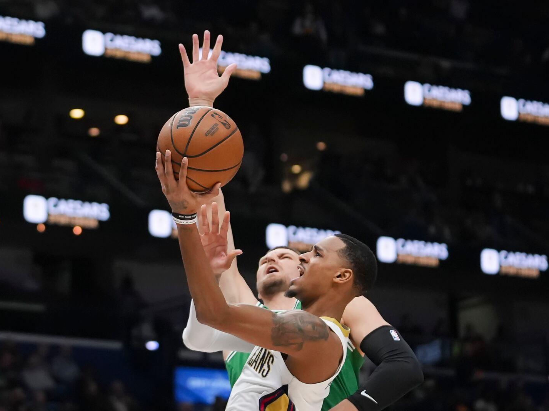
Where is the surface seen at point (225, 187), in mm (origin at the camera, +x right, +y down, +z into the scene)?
(-661, -247, 12787)

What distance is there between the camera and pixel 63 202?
11872mm

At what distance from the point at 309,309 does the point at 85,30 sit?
9549 millimetres

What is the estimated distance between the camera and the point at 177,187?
10.3 ft

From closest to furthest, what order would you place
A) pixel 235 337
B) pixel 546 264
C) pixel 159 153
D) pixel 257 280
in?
pixel 159 153
pixel 235 337
pixel 257 280
pixel 546 264

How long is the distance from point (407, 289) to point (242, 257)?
4687 millimetres

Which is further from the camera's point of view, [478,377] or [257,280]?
[478,377]

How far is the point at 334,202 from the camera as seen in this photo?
45.1ft

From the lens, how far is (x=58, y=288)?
1455 centimetres

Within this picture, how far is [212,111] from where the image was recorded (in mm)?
3639

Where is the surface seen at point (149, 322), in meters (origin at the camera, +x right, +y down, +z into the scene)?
(-1.68, 1.58, 12.73)

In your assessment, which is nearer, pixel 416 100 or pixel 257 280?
pixel 257 280

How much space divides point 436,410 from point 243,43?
5900 millimetres

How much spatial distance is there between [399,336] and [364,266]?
477 millimetres

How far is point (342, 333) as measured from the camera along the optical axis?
142 inches

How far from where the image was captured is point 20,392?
11030 millimetres

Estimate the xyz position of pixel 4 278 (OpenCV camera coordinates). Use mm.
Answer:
(-4066, 1103, 14242)

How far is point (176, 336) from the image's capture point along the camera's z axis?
41.5ft

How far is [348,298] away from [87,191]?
8.81m

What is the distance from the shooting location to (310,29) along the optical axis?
14231mm

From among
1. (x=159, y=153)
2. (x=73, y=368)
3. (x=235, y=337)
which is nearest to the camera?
(x=159, y=153)

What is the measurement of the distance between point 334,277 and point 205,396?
33.8ft
